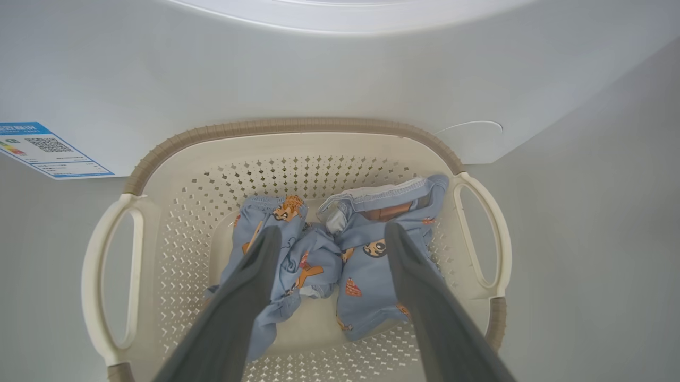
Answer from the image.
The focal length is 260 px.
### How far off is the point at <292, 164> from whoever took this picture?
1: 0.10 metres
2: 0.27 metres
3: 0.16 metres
2

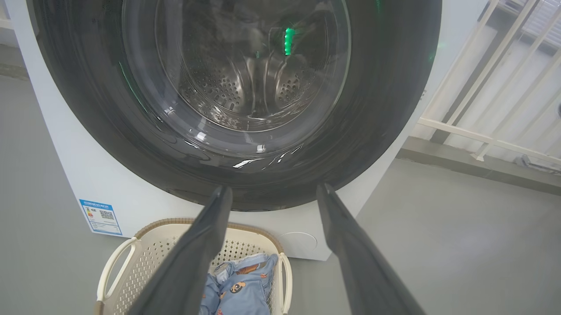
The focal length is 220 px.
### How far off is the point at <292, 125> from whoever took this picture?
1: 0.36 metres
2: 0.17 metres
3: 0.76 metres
1

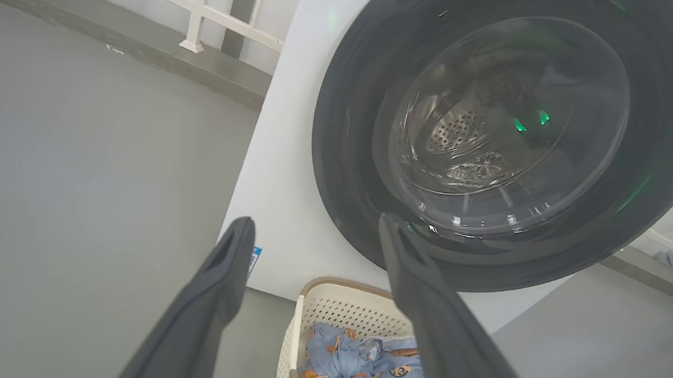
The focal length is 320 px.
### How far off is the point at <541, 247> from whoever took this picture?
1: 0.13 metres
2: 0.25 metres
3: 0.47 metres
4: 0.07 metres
3

